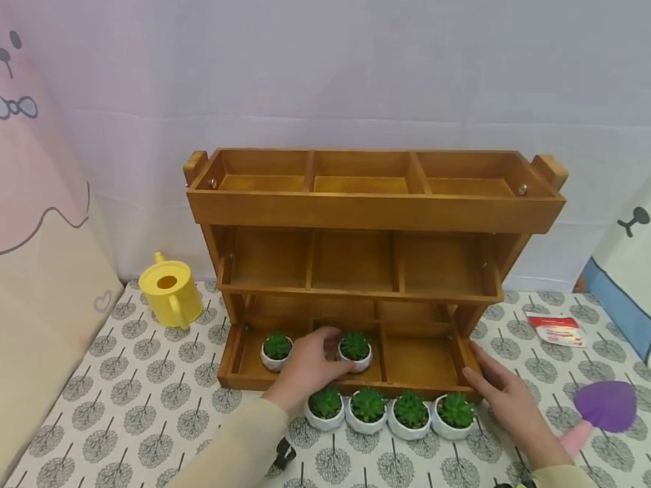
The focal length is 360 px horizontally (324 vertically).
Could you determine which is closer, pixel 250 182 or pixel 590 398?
pixel 250 182

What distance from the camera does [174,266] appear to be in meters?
0.655

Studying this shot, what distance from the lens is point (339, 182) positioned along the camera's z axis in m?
0.482

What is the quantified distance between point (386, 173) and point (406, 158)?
33mm

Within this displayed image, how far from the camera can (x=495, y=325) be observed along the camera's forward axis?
27.83 inches

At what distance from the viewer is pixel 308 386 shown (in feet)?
1.585

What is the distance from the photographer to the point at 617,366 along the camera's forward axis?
0.645 m

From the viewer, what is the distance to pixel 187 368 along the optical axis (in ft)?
2.036

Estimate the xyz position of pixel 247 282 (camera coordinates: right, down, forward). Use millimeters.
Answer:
(-120, 65, 534)

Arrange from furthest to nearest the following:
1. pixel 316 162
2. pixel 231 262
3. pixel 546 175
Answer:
pixel 231 262 > pixel 316 162 > pixel 546 175

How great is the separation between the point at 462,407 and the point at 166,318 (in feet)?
1.691

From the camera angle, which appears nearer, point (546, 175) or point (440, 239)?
point (546, 175)

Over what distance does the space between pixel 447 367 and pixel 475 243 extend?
0.241 meters

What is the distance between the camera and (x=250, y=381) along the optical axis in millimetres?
574

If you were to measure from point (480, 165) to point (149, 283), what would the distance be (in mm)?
576

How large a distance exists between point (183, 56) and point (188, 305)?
1.513 feet

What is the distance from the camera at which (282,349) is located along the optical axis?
0.590 metres

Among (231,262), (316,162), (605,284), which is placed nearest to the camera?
(316,162)

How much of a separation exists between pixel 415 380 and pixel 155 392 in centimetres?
43.2

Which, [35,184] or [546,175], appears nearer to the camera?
[546,175]

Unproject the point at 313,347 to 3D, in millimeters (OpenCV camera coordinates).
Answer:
(-18, 168, 524)

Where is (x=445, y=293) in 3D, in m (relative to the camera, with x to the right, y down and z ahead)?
(0.167, 0.077, 0.518)

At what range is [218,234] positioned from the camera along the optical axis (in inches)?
19.75
